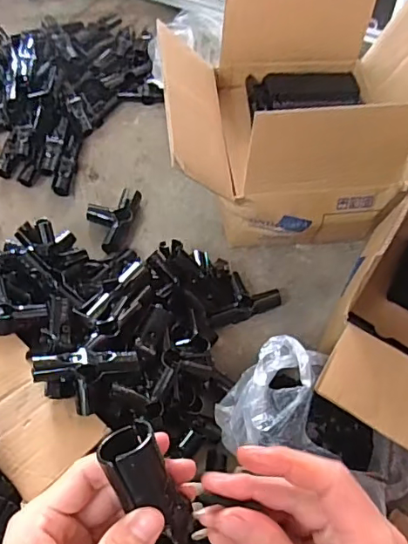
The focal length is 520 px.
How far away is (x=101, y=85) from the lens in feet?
3.79

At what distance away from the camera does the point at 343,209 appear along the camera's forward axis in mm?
958

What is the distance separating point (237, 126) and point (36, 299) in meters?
0.53

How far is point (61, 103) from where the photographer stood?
1085 mm

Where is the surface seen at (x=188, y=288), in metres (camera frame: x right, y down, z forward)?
(-0.027, 0.032, 0.871)

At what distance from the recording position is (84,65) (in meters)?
1.16

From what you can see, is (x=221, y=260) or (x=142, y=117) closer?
(x=221, y=260)

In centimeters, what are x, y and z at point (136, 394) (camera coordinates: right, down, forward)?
(-8.8, 16.0, 64.9)

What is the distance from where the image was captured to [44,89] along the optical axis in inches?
42.81

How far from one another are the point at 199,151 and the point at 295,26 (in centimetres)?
38.7

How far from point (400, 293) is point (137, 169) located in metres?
0.57

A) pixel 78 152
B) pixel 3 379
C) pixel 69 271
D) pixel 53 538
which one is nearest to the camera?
pixel 53 538

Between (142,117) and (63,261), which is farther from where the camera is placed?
(142,117)

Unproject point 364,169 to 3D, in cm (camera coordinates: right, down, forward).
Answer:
(26.0, -15.6, 92.0)

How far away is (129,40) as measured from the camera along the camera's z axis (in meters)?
1.26

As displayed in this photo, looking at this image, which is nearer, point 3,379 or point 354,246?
point 3,379

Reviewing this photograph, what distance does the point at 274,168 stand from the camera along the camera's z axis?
88.4 centimetres

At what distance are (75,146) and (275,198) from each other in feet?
1.39

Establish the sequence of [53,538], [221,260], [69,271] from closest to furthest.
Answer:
[53,538], [69,271], [221,260]

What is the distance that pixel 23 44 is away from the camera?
117.6 centimetres

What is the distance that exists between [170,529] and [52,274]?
1.912ft

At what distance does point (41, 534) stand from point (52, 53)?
1.08 m

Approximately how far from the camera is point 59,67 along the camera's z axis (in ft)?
3.66
